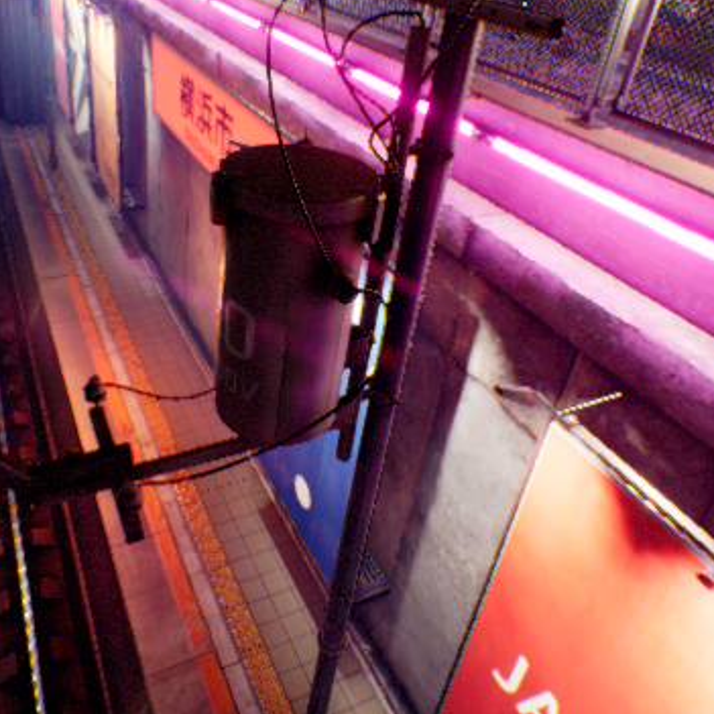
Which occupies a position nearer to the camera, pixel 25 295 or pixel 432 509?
pixel 432 509

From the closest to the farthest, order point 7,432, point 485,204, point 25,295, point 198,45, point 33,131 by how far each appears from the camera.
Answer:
point 485,204 → point 198,45 → point 7,432 → point 25,295 → point 33,131

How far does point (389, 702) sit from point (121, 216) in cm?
1439

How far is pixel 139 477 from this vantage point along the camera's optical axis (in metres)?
4.02

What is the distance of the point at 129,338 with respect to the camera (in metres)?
13.5

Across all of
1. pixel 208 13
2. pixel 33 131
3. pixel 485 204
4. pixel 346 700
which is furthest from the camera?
pixel 33 131

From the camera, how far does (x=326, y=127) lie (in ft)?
22.9

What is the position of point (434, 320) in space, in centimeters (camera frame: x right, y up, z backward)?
(71, 39, -637)

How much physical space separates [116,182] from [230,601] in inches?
412

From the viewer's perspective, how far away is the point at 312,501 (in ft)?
26.9

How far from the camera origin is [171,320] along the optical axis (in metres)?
14.3

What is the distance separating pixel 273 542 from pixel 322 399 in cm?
687

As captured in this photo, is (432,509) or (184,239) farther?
(184,239)

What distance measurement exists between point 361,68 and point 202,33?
4.76 metres

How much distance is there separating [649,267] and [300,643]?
22.2 feet

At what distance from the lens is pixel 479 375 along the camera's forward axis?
5.99 meters

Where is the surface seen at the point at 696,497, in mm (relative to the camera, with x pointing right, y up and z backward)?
(2081, -830, -4449)

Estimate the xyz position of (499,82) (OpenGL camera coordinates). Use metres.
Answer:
(2.62, 5.18, -11.94)

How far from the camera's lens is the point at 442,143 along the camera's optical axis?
362 centimetres

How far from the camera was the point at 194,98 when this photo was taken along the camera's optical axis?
35.1 ft

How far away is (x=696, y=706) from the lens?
4.04m

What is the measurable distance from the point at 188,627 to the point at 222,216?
7308 mm

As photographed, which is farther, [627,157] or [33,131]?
[33,131]
